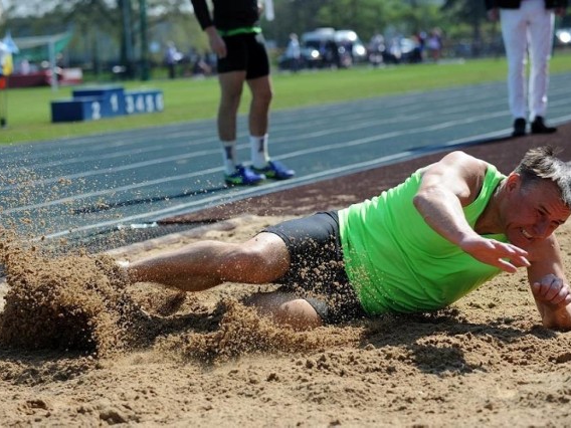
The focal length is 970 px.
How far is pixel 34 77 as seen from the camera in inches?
1502

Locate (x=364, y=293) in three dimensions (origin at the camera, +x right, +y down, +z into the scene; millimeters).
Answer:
(343, 348, 4230)

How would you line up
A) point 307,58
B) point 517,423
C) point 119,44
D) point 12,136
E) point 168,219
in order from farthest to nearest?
point 119,44 → point 307,58 → point 12,136 → point 168,219 → point 517,423

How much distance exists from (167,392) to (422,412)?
90 cm

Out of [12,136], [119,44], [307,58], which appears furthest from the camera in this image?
[119,44]

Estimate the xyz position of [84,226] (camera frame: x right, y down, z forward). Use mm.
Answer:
(-1205, 75, 5825)

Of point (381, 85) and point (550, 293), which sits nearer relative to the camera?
point (550, 293)

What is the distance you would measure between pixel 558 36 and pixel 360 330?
55.4m

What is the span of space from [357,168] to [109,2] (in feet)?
174

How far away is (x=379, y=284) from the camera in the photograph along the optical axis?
420 centimetres

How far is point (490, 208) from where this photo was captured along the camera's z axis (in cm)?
400

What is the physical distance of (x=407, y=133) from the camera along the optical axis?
13219 millimetres

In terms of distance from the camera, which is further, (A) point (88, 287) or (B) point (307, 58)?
(B) point (307, 58)

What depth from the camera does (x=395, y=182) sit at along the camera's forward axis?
8.49m

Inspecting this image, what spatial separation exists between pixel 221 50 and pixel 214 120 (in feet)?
25.9

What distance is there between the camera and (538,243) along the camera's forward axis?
158 inches

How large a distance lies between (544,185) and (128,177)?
5644 millimetres

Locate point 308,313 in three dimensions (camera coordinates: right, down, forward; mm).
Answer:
(95, 420, 4083)

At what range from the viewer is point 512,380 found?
3.41 meters

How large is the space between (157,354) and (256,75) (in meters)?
5.03

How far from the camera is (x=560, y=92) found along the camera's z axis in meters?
20.3

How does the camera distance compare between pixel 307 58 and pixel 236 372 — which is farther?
pixel 307 58

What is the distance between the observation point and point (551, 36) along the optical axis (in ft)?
37.7
